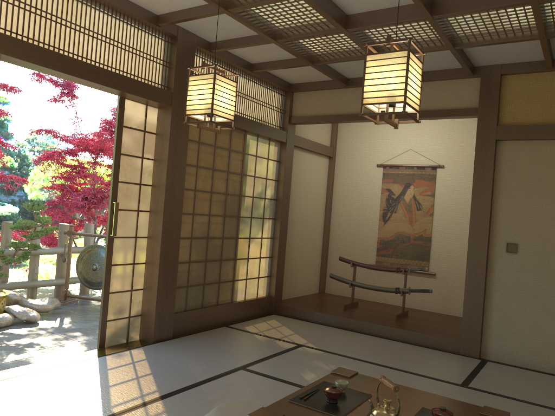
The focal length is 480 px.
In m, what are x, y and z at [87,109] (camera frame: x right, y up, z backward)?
(-4.10, 2.13, -10.36)

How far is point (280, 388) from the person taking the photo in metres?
3.59

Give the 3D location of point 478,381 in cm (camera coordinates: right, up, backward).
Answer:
(173, -149, -414)

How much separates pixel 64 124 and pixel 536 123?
8.88 metres

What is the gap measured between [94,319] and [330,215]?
12.0 ft

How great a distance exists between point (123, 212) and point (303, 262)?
3202mm

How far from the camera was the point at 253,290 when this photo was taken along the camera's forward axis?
597cm

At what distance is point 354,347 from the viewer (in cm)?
489

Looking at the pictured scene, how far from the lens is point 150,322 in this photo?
4.52 meters

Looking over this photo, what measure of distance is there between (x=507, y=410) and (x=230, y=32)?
396cm

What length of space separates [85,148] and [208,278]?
402 centimetres

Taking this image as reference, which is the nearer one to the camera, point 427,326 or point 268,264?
point 427,326

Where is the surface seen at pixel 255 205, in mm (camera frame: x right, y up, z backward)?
(-276, 37, -5888)

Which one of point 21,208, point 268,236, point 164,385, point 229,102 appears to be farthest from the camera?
point 21,208

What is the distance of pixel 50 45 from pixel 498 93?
4.14 metres

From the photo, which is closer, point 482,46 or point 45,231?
point 482,46

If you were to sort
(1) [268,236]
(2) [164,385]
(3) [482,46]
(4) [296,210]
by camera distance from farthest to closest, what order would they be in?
(4) [296,210], (1) [268,236], (3) [482,46], (2) [164,385]

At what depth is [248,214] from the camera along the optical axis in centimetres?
579

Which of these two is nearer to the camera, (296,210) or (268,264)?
(268,264)

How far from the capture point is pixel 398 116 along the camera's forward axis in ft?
17.9

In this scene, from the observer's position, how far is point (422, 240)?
6621mm

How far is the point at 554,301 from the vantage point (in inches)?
180

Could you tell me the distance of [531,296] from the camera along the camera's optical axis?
469 cm
